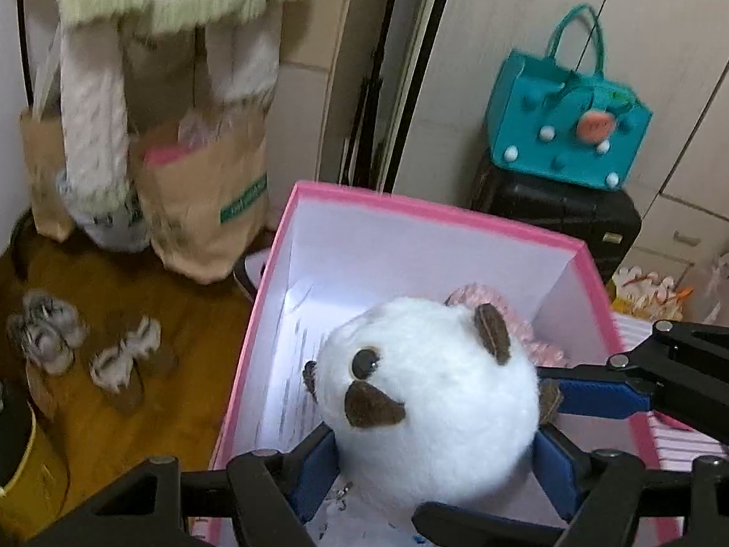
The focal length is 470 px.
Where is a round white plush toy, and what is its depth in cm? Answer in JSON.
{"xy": [433, 409], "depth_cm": 12.0}
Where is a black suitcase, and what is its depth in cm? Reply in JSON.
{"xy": [560, 215], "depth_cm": 86.6}
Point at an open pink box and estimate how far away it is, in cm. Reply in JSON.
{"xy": [427, 208], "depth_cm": 28.9}
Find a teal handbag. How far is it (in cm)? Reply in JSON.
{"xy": [572, 115], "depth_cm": 76.0}
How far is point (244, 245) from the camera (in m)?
0.983
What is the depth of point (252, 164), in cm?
92.7
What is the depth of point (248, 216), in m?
0.960
